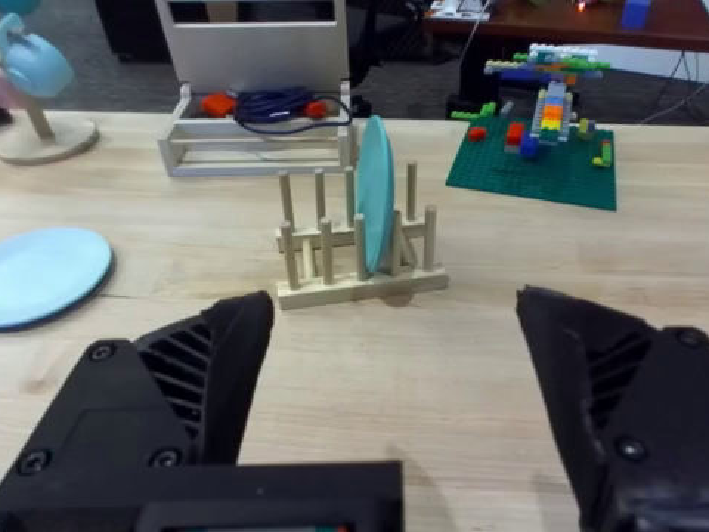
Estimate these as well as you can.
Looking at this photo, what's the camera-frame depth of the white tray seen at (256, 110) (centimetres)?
Estimated at 54.9 cm.
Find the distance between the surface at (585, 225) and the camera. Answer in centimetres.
Maybe 46.9 cm.
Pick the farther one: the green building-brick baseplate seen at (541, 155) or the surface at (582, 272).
The green building-brick baseplate seen at (541, 155) lies farther out.
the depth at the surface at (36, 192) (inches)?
It's roughly 21.5 in from the lens.
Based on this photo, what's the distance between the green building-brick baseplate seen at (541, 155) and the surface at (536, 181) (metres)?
Roughly 0.049 m.
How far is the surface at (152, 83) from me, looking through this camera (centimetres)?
It's 303.8 cm away.
